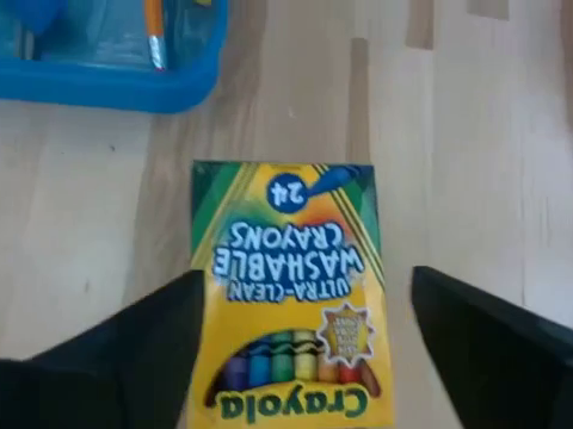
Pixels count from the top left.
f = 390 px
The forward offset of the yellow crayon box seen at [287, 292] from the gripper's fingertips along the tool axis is 2.2 centimeters.
